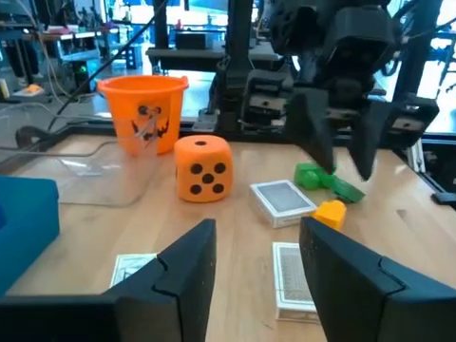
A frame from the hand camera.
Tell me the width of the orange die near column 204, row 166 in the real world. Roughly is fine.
8cm
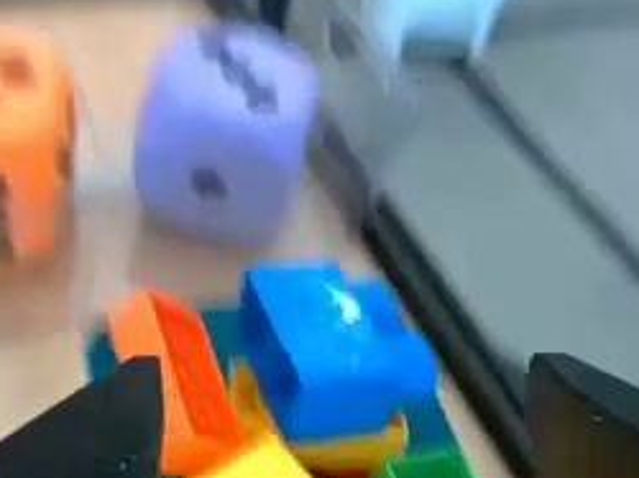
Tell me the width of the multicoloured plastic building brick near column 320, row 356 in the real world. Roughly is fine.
6cm
